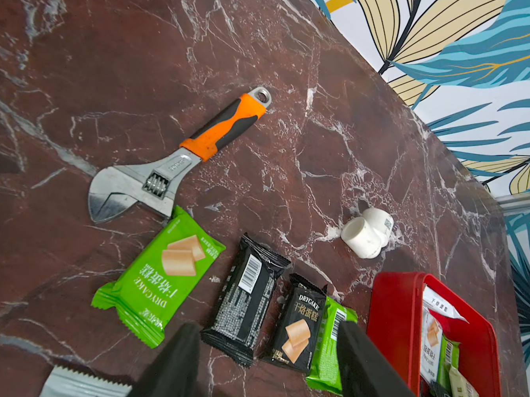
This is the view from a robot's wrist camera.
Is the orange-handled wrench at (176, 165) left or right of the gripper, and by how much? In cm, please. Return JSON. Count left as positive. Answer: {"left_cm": 7.4}
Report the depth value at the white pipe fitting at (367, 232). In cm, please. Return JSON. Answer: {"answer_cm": 29.6}
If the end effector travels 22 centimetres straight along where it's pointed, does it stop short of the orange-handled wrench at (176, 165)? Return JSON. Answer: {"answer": false}
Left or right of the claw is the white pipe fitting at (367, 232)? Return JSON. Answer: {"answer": "right"}
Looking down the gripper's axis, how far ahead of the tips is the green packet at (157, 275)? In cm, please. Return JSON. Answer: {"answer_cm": 7.7}
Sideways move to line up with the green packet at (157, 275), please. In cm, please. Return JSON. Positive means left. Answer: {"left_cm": 7.8}
